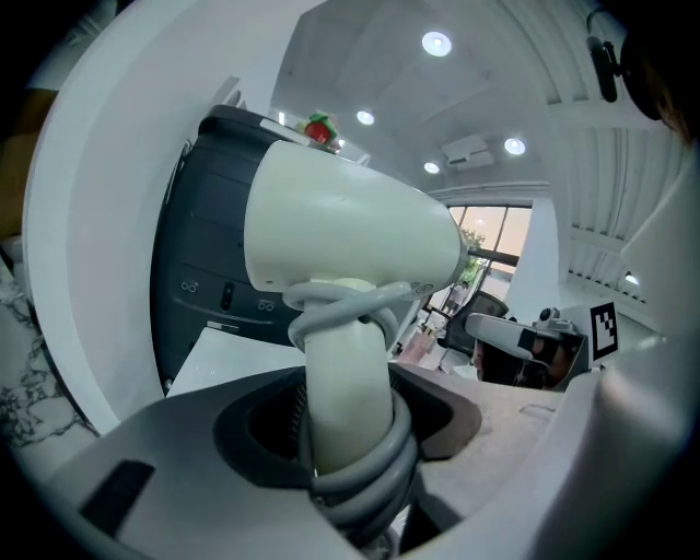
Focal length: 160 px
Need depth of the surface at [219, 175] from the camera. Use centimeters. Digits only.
31.8
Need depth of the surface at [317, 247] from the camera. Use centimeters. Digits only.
7.0
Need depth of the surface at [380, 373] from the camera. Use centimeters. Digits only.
7.0
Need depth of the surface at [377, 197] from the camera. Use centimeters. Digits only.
7.4
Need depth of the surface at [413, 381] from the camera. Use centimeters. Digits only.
6.9
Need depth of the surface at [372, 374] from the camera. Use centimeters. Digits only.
6.8
